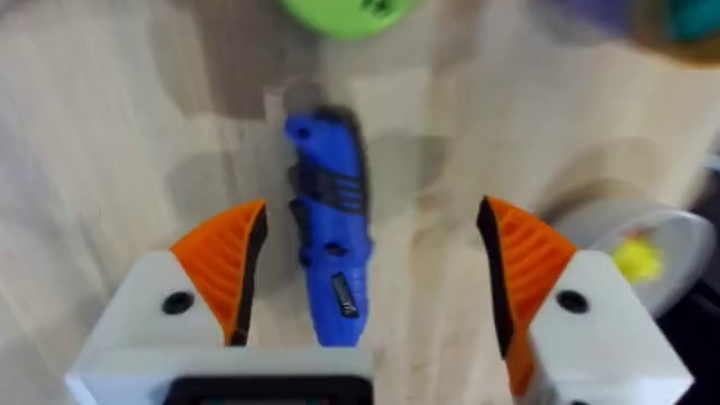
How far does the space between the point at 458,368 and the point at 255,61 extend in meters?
0.406

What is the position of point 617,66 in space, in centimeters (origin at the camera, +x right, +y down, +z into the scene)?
(19.0, -9.7, 30.9)

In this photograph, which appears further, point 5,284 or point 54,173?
point 5,284

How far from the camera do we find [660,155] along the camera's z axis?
1.256ft

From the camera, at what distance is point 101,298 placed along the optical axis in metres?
0.285

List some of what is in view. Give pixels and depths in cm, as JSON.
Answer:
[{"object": "screwdriver", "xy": [330, 235], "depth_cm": 26.7}]

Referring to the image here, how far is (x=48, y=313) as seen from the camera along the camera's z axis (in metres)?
0.279

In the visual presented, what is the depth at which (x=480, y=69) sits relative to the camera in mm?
277

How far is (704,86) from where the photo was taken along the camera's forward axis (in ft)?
1.144

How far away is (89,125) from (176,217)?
0.075 metres

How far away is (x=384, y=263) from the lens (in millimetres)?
350

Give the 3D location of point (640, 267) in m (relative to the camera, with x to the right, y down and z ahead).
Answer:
(0.244, 0.063, 0.364)

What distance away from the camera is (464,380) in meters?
0.494

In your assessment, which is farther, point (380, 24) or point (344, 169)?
point (344, 169)

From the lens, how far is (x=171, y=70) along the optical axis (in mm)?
223

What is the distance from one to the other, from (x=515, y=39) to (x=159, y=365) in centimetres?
26.8

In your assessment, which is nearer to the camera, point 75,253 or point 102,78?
point 102,78

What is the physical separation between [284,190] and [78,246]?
0.133 meters
